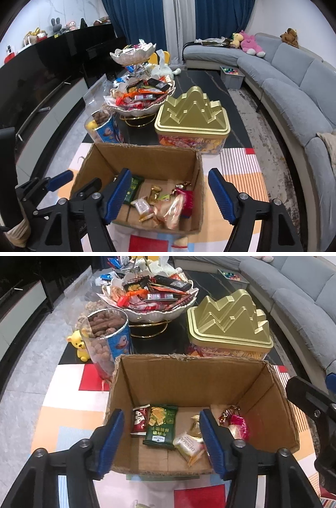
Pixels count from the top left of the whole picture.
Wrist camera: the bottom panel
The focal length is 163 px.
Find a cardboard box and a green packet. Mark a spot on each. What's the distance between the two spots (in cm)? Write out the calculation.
Cardboard box: at (190, 376), depth ≈ 24.6 cm
Green packet: at (160, 426), depth ≈ 27.5 cm
Offset across the image ≈ 10.0 cm
Depth offset = 27.5 - 24.6 = 2.9 cm
Total distance = √(offset across the image² + depth offset²) = √(10.0² + 2.9²) = 10.4 cm
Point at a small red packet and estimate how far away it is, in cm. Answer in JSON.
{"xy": [139, 420], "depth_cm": 28.7}
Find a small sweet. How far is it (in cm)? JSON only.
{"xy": [142, 506], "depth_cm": 20.7}
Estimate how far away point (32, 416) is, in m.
0.705
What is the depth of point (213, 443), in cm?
8.2
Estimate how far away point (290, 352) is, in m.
1.002
